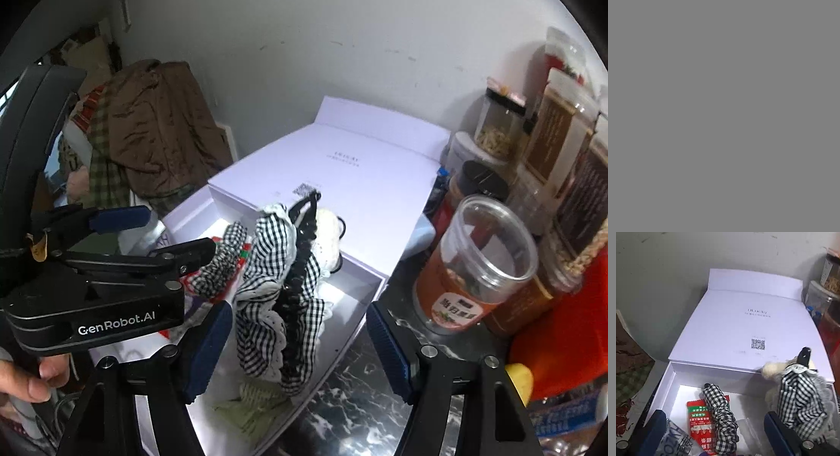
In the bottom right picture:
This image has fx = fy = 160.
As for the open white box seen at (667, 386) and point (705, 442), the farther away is the open white box seen at (667, 386).
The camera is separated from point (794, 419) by five inches.
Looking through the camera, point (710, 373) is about eight inches away.
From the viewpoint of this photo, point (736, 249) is thirteen inches away.
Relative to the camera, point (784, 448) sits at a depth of three inches.
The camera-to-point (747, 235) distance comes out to twelve inches.
